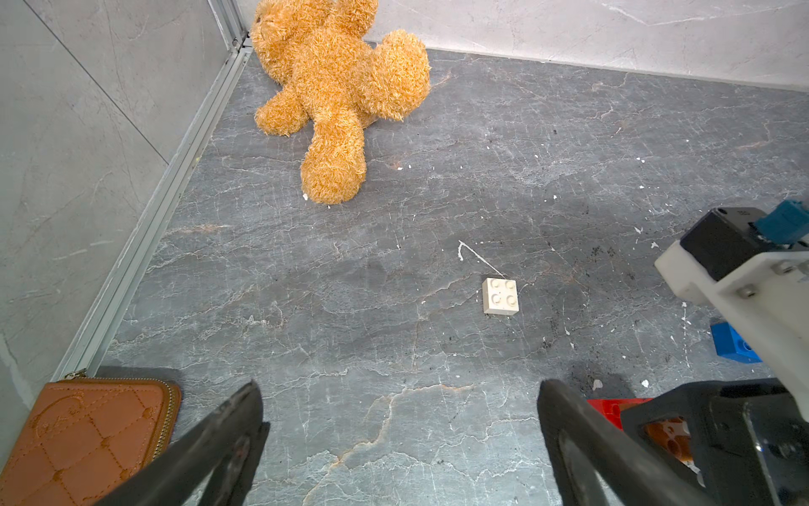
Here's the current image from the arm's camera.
Which word wrongly describes where the white brick at (500,296) is relative to the brown wallet at (83,437), right or left?
left
If the brown wallet at (83,437) started tipping sideways toward the white brick at (500,296), which side of the brown wallet at (83,437), left or right as the camera sees it, would need a brace?
right
